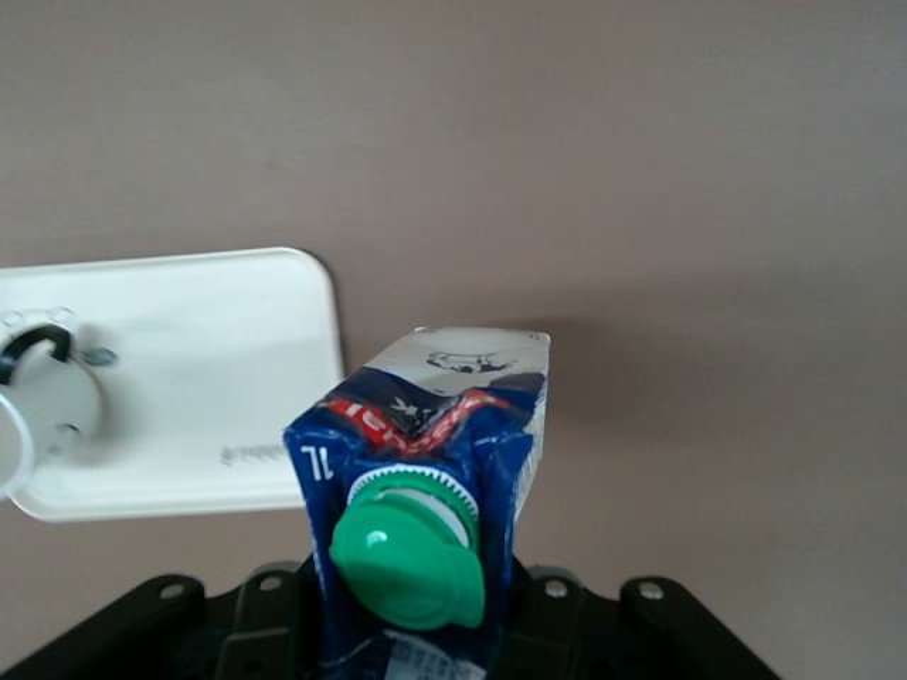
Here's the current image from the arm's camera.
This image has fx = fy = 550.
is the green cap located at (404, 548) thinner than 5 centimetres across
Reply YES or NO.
YES
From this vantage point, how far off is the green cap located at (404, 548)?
About 10.1 centimetres
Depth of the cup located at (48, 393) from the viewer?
About 40.9 centimetres
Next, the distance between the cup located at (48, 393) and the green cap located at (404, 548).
About 42.8 centimetres
